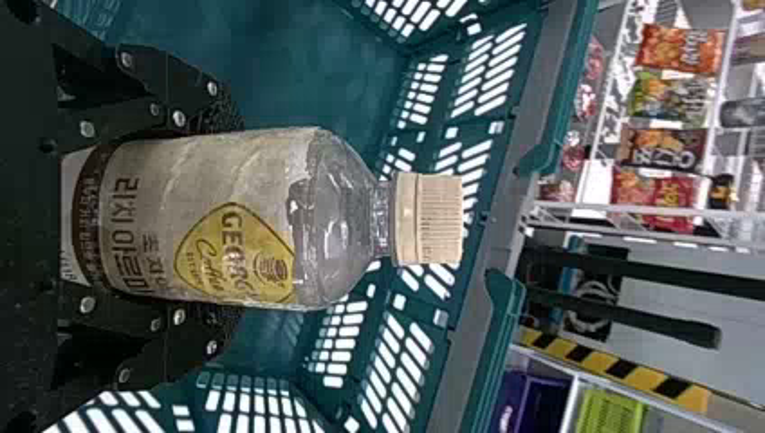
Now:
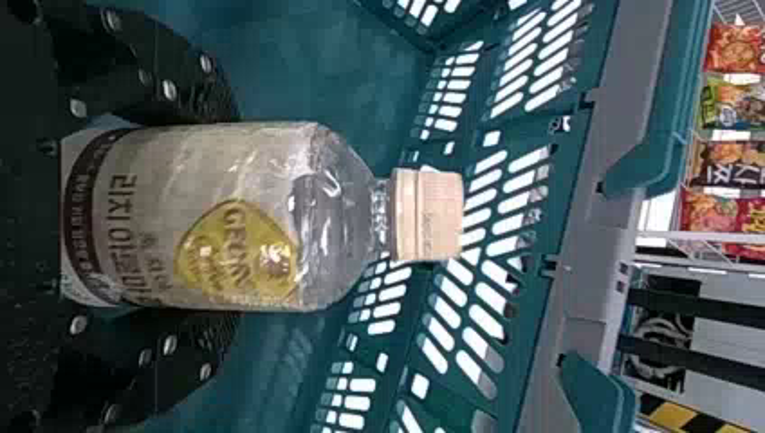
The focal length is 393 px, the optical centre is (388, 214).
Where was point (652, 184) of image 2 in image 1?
[542, 170]
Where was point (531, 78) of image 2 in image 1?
[479, 92]
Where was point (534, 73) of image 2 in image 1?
[482, 88]
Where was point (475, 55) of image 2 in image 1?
[441, 66]
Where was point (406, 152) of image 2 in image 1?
[386, 138]
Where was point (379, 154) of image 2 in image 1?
[364, 139]
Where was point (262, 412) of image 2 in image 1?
[279, 331]
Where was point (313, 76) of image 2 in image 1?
[316, 76]
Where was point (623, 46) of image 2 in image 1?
[534, 80]
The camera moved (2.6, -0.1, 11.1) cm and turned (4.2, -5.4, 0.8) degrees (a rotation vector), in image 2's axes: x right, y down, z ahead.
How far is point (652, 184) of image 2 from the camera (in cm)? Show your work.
Same point in image 1: (542, 170)
Lens distortion: small
Without the rotation = (542, 170) rotated by (-4.2, 5.4, -0.8) degrees = (585, 195)
Parallax in x = 585 − 652 = -67 px
Pixels from centre = 585 − 388 = 197 px
Depth = (focal length × move right − pixels from centre × move ahead) / parallax = (393 × 2.6 − 197 × 11.1) / (-67) = (1021.8 − 2186.7) / (-67) = -1164.9 / (-67) = 17.4 cm
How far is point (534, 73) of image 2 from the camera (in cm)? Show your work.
Same point in image 1: (482, 88)
Lens distortion: small
Without the rotation = (482, 88) rotated by (-4.2, 5.4, -0.8) degrees = (518, 115)
Parallax in y = 115 − 73 = 42 px
Pixels from centre = 115 − 214 = -99 px
Depth = (focal length × move down − pixels from centre × move ahead) / parallax = (393 × (-0.1) − (-99) × 11.1) / 42 = (-39.3 − (-1098.9)) / 42 = 1059.6 / 42 = 25.2 cm
